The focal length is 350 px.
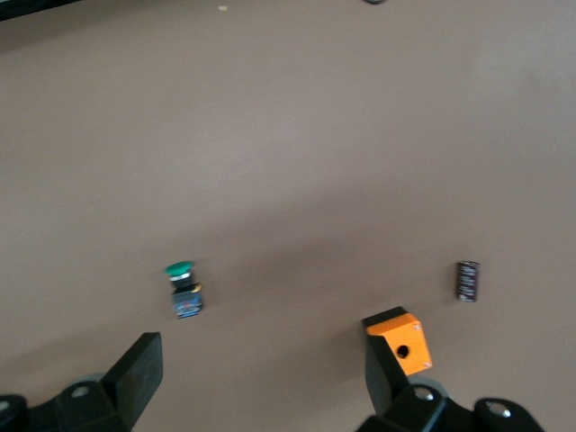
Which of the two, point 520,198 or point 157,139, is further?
point 520,198

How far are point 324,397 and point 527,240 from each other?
429 millimetres

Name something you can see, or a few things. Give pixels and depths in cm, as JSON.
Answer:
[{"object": "box", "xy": [402, 341], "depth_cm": 51.2}]

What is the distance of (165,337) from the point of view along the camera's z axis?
545 millimetres

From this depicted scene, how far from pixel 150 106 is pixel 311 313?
0.398 metres

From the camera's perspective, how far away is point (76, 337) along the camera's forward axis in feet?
1.748

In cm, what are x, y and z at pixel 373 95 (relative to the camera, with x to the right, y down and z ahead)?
(12.6, -18.4, 52.4)

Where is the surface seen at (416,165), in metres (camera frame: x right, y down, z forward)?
(0.197, -0.082, 0.543)

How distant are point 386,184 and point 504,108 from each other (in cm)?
22.3

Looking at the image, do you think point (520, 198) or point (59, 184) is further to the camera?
point (520, 198)

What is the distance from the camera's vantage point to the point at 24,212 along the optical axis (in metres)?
0.504

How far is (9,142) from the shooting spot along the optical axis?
1.608 feet

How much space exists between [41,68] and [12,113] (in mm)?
76

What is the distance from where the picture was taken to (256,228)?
0.535 metres

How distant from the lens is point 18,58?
0.478 meters

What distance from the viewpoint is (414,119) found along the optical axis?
1.752ft

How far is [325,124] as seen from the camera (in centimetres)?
52.4

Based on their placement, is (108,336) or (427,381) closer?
(108,336)
